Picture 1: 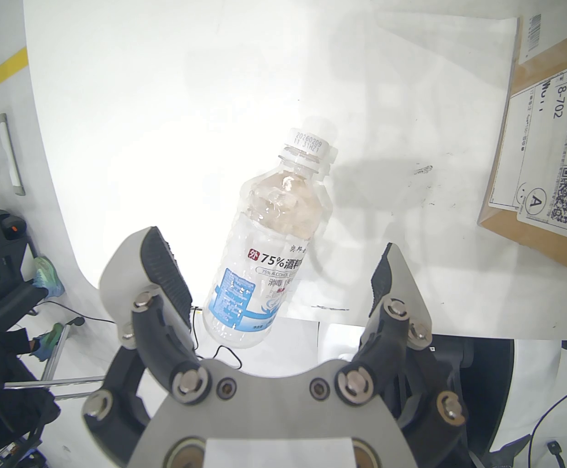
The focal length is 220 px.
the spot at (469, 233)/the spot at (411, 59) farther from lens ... the spot at (469, 233)
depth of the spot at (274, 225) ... 146 mm
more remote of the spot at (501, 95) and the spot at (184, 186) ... the spot at (184, 186)
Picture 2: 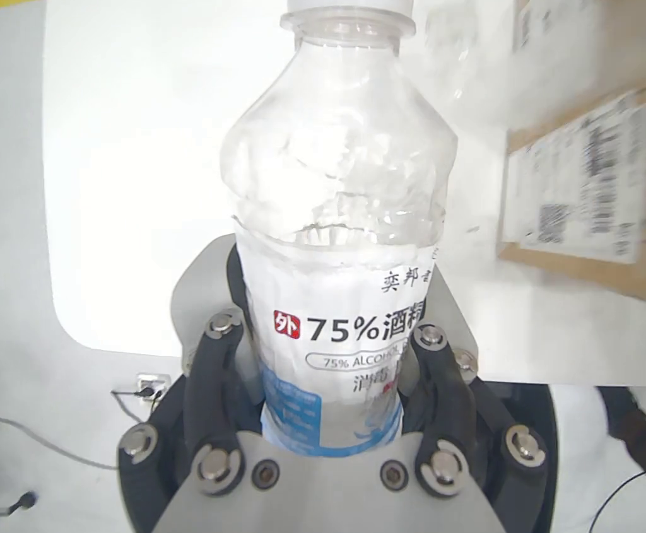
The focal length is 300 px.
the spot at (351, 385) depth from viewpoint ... 86 mm
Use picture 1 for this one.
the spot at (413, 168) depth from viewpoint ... 168 mm
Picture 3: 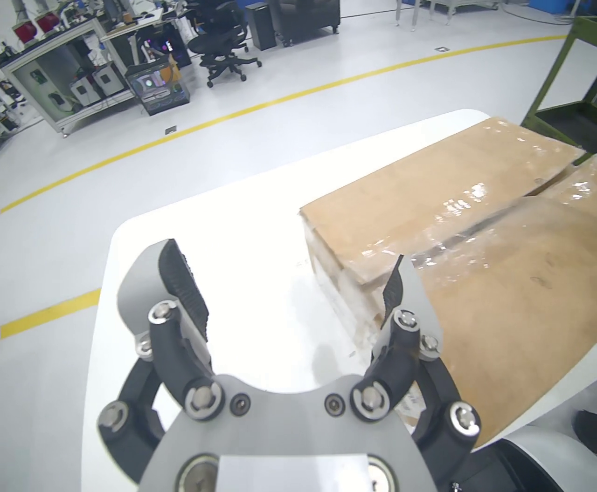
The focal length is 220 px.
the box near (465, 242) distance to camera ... 192 mm
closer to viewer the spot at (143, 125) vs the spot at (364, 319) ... the spot at (364, 319)
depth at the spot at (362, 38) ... 2644 mm
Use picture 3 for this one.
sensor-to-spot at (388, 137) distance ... 540 mm
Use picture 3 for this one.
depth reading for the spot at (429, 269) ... 185 mm
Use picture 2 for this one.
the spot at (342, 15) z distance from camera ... 59 mm
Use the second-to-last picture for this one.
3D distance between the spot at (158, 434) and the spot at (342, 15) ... 101 mm
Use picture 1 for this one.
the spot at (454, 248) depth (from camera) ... 178 mm
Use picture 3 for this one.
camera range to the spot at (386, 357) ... 72 mm
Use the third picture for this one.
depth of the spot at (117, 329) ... 389 mm
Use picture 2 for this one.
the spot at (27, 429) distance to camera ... 1070 mm
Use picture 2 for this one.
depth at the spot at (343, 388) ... 86 mm
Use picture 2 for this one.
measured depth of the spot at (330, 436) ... 96 mm
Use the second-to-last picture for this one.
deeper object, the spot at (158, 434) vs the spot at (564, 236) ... the spot at (564, 236)
